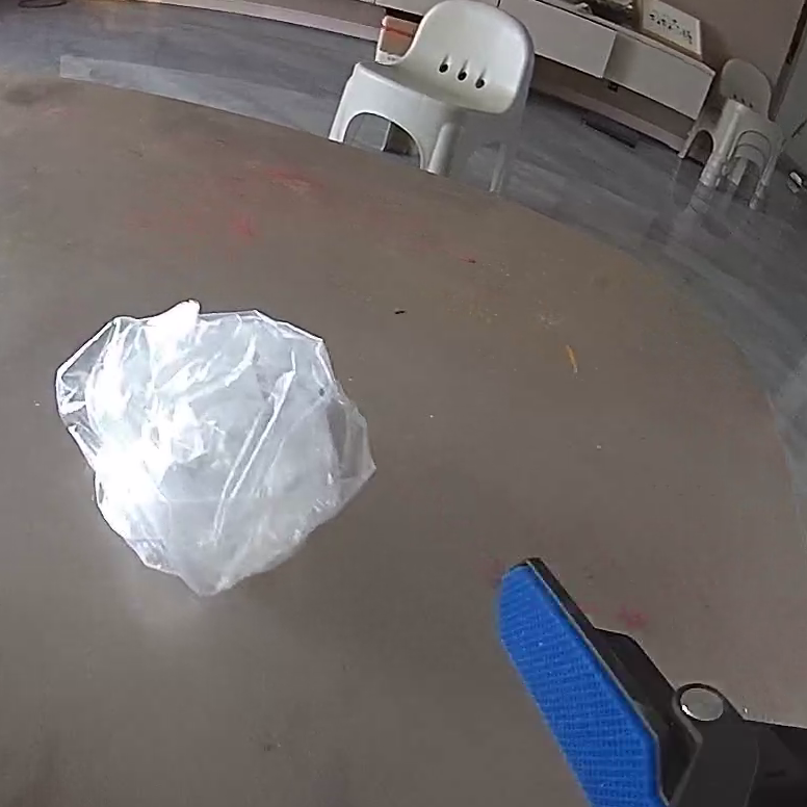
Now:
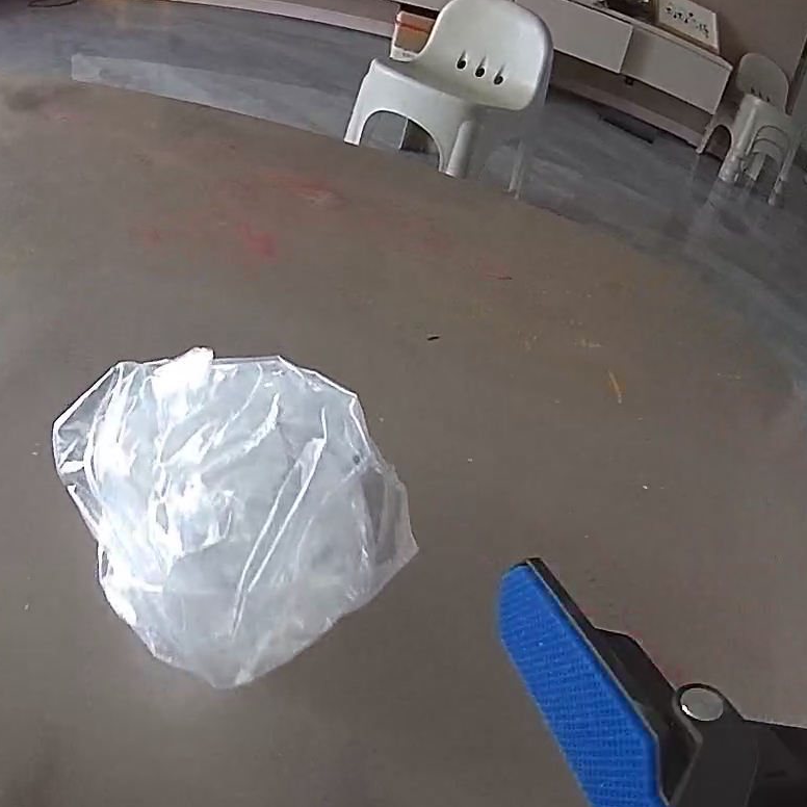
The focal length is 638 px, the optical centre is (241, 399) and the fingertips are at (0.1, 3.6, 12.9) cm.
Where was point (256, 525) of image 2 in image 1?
[235, 451]
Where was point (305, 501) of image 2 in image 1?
[276, 425]
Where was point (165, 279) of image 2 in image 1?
[155, 261]
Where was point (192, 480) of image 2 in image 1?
[180, 406]
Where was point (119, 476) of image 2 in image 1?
[115, 415]
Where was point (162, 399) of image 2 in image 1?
[154, 347]
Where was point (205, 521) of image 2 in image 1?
[191, 438]
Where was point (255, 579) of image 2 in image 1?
[234, 491]
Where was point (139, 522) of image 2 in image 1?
[133, 445]
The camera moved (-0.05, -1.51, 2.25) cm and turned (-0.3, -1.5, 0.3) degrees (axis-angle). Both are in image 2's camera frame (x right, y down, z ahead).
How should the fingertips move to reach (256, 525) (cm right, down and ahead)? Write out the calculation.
Match in image 1: (235, 451)
Lens distortion: small
Without the rotation = (235, 451) rotated by (0.3, 1.5, -0.3) degrees = (252, 448)
Parallax in y = 448 − 525 = -77 px
Pixels from centre = 448 − 399 = 49 px
Depth = (focal length × move down − pixels from centre × move ahead) ÷ parallax = (638 × (-1.51) − 49 × 2.25) ÷ (-77) = (-963.38 − 110.25) ÷ (-77) = -1073.63 ÷ (-77) = 13.9 cm
Right of the camera = (x − centre x) × depth ÷ focal length = (256 − 241) × 13.9 ÷ 638 = 0.3 cm
Down from the camera = (y − centre y) × depth ÷ focal length = (525 − 399) × 13.9 ÷ 638 = 2.7 cm
Offset = (right, down, depth) − fingertips = (0.3, 2.7, 13.9) − (0.1, 3.6, 12.9) = (0.2, -0.9, 1.0) cm
Between the fingers? maybe
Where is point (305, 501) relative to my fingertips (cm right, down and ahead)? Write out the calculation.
Match in image 1: (276, 425)
Lens distortion: small
Without the rotation = (276, 425) rotated by (0.3, 1.5, -0.3) degrees = (293, 421)
Parallax in y = 421 − 501 = -80 px
Pixels from centre = 421 − 399 = 22 px
Depth = (focal length × move down − pixels from centre × move ahead) ÷ parallax = (638 × (-1.51) − 22 × 2.25) ÷ (-80) = (-963.38 − 49.5) ÷ (-80) = -1012.88 ÷ (-80) = 12.7 cm
Right of the camera = (x − centre x) × depth ÷ focal length = (305 − 241) × 12.7 ÷ 638 = 1.3 cm
Down from the camera = (y − centre y) × depth ÷ focal length = (501 − 399) × 12.7 ÷ 638 = 2.0 cm
Offset = (right, down, depth) − fingertips = (1.3, 2.0, 12.7) − (0.1, 3.6, 12.9) = (1.2, -1.6, -0.2) cm
Between the fingers? maybe
